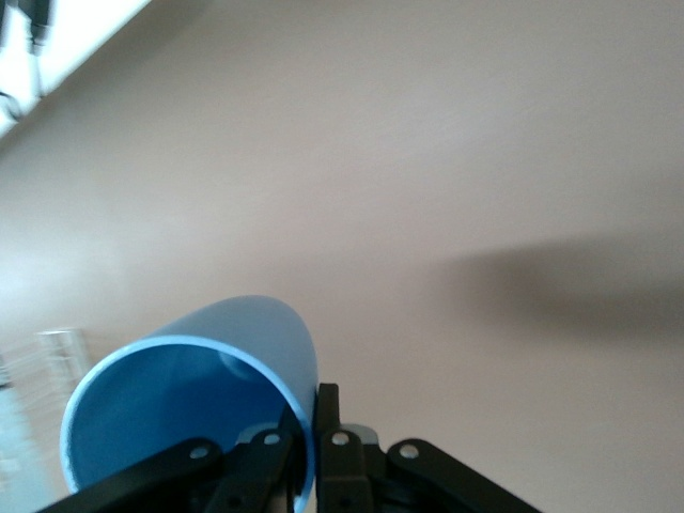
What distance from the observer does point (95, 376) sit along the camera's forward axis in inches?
5.20

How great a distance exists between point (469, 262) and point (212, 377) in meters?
0.223

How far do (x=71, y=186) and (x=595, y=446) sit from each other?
2.573 ft

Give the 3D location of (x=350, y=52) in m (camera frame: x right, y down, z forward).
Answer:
(0.005, -0.176, 0.353)

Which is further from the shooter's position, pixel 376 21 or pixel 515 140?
pixel 376 21

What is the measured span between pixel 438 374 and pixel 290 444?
296mm

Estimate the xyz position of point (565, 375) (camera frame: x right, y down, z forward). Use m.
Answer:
(0.175, 0.093, 0.325)

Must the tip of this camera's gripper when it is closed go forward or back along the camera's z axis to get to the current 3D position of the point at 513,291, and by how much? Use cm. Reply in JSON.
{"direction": "forward", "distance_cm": 16.6}

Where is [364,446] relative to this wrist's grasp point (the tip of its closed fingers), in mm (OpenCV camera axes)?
(17, -5, -43)

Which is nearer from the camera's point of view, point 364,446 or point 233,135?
point 364,446

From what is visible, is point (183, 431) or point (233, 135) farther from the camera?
point (233, 135)

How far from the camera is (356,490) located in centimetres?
9.0

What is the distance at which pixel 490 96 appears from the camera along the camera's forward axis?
30.3 cm

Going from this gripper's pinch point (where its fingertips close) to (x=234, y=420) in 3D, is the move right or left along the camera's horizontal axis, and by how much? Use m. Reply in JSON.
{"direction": "left", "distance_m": 0.045}

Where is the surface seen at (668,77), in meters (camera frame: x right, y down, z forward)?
(0.195, -0.109, 0.247)

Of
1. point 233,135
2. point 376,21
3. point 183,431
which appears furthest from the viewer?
point 233,135

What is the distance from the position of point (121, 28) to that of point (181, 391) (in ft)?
1.664

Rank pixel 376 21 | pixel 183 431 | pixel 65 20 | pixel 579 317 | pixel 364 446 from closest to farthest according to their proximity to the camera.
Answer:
pixel 364 446 → pixel 183 431 → pixel 579 317 → pixel 376 21 → pixel 65 20

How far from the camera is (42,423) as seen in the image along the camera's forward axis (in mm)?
1080

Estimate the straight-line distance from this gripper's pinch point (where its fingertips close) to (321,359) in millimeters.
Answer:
307

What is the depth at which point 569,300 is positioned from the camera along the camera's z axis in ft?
1.016

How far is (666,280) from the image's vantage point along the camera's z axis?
0.897 feet

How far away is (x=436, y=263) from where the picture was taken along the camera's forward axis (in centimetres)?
36.0

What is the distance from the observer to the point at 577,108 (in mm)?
275

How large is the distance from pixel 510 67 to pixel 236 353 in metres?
0.275

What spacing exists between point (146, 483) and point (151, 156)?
52.2 cm

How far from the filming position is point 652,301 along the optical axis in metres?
0.281
